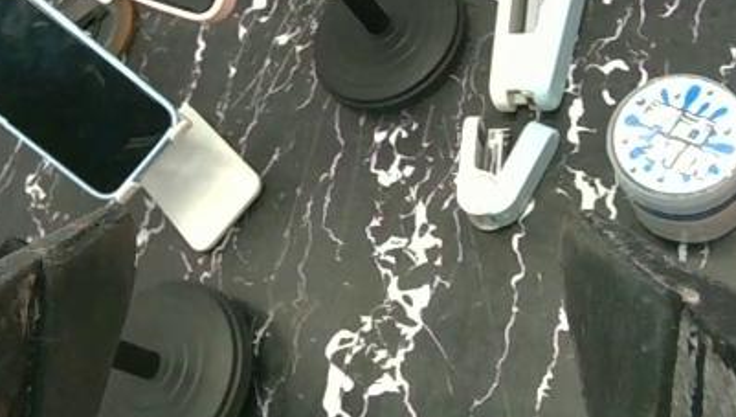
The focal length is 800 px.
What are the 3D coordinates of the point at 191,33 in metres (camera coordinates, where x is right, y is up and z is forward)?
(-0.142, 0.141, 0.633)

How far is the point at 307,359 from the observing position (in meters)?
0.491

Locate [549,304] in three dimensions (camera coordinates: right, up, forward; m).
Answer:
(0.099, -0.051, 0.438)

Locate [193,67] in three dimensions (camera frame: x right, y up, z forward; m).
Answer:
(-0.137, 0.111, 0.619)

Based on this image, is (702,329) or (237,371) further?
(237,371)

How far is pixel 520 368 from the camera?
433 mm

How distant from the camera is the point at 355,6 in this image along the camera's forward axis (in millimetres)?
493

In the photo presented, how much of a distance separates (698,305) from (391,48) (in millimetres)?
441

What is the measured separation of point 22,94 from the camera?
49.2cm

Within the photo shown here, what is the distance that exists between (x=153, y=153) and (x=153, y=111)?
0.088 ft

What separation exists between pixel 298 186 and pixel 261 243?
0.146ft

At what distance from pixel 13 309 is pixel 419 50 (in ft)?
1.413

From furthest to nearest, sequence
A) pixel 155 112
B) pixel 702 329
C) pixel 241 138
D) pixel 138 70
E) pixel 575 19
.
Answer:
pixel 138 70 → pixel 241 138 → pixel 155 112 → pixel 575 19 → pixel 702 329

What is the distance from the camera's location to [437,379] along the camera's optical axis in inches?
17.79

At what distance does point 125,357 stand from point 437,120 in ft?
0.763

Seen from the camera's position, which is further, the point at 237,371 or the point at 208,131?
the point at 208,131

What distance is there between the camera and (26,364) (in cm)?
10.7

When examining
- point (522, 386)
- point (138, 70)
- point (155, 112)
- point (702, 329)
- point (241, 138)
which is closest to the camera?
point (702, 329)

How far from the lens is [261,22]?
1.978 feet

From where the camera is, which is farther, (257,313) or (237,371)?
(257,313)

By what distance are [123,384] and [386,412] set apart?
0.160 meters

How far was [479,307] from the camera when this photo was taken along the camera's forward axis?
45.5cm

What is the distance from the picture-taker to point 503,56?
46.6cm
